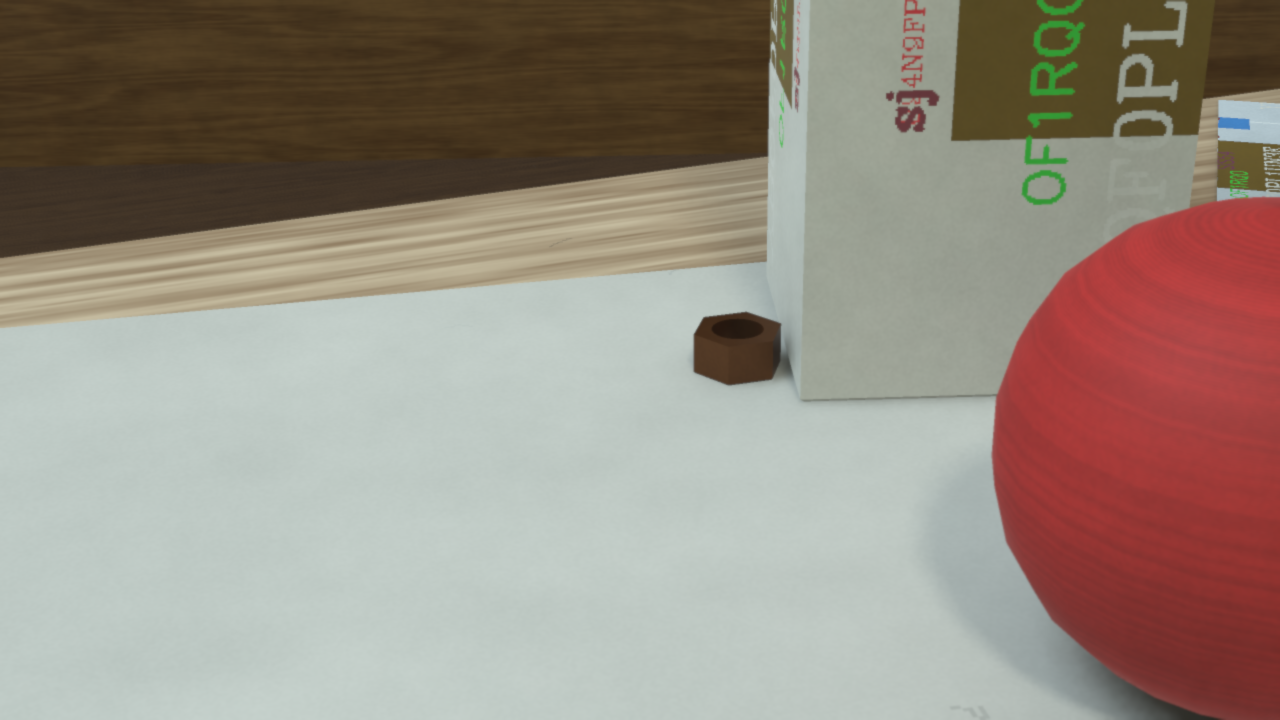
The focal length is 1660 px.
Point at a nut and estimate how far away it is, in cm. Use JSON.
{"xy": [737, 348], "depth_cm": 32.4}
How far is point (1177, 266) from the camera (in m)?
0.206
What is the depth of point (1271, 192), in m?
0.429
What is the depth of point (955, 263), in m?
0.308
